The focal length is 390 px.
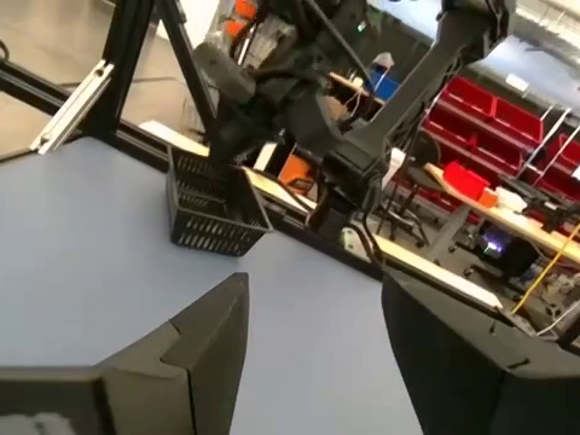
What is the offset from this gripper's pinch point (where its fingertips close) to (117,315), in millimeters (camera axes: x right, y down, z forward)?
(-146, 60, 201)

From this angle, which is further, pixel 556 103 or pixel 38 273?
pixel 556 103

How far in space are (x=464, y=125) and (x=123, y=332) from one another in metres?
3.714

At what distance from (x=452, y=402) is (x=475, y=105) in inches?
152.62

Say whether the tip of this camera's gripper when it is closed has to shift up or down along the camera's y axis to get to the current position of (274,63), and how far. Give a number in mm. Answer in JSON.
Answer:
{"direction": "up", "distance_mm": 168}

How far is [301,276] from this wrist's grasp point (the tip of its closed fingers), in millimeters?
389

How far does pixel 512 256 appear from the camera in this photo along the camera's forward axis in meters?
3.426

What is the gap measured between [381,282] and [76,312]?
0.416 metres

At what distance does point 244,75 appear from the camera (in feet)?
1.260

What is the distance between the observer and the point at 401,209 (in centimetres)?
363.3

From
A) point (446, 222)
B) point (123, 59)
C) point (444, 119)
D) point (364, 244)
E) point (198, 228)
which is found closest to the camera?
point (198, 228)

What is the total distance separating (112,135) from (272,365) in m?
0.403

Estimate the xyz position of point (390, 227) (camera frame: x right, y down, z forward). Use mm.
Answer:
(905, 93, 3564)

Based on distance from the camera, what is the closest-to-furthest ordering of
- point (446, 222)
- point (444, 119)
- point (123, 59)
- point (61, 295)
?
point (61, 295) → point (123, 59) → point (446, 222) → point (444, 119)

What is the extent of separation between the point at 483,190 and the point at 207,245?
7.173 feet

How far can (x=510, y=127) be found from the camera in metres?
3.505

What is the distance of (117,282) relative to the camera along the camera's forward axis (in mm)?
342

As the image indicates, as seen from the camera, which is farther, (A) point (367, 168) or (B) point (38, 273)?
(A) point (367, 168)

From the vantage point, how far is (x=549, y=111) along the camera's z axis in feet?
11.807

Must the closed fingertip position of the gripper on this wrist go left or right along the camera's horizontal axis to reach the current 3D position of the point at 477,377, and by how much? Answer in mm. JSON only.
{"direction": "right", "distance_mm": 24}

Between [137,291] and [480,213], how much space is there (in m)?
2.257

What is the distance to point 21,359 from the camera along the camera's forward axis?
9.63 inches

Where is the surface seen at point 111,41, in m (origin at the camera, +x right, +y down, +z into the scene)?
(-0.233, -0.229, 0.501)

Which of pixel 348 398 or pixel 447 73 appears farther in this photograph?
pixel 447 73

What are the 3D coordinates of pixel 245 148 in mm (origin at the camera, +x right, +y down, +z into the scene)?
(-50, -77, 437)

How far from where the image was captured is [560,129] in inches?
142.91

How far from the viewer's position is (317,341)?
0.401 meters
